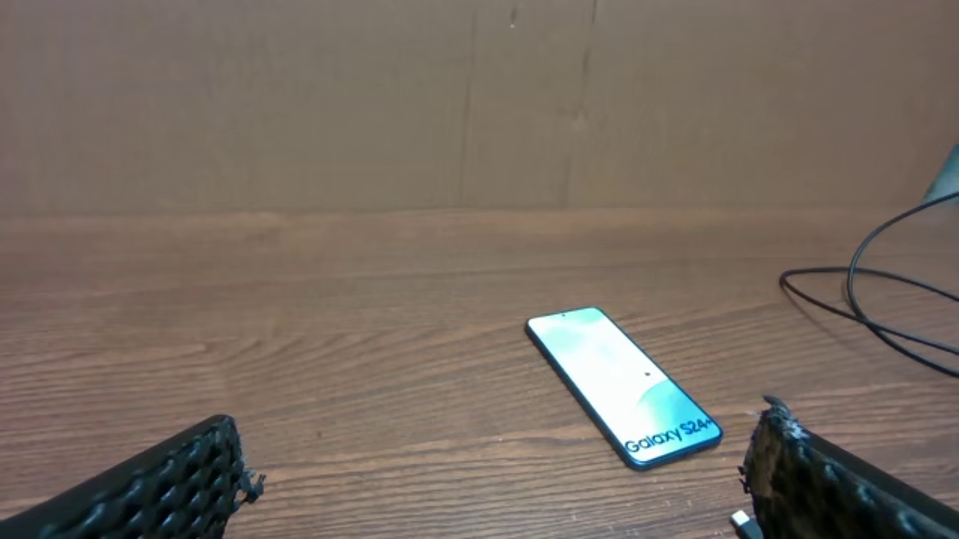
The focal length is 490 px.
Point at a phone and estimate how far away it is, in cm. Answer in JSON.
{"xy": [657, 427], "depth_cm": 32.2}
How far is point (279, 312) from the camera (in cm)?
41.1
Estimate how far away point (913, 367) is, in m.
0.416
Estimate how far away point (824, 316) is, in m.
0.478
